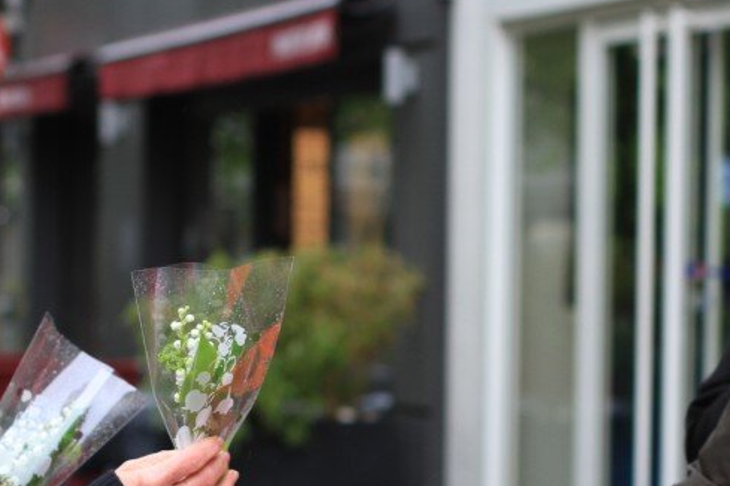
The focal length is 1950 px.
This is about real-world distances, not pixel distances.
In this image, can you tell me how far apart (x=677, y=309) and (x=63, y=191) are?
28.9 feet

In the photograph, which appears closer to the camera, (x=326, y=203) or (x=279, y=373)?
(x=279, y=373)

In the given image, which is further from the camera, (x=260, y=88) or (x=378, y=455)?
(x=260, y=88)

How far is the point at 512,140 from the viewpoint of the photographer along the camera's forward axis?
31.9 ft

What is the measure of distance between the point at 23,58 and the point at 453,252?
24.4ft

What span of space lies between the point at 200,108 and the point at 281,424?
16.9ft

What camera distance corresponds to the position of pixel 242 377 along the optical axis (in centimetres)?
242

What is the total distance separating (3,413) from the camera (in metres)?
2.79

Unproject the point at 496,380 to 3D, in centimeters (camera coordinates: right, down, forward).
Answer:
(65, 69, 968)

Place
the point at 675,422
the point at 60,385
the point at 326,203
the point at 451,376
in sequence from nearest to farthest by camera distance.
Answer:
the point at 60,385 → the point at 675,422 → the point at 451,376 → the point at 326,203

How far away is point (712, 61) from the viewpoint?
27.3 ft

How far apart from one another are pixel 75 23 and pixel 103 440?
12786mm

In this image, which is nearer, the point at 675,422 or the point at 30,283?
the point at 675,422

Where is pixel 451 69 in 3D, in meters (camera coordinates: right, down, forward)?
(0.44, -0.89, 10.01)

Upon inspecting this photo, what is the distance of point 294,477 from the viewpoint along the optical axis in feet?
29.8

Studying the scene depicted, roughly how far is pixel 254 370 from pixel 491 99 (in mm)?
7357

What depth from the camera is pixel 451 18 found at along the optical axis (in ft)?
33.0

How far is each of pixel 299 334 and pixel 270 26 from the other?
257 cm

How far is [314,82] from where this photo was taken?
1198 cm

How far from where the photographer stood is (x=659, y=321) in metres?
8.59

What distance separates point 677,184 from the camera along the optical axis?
8418mm

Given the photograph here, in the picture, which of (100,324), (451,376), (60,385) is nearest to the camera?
(60,385)

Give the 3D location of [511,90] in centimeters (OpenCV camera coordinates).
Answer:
(72, -76, 972)
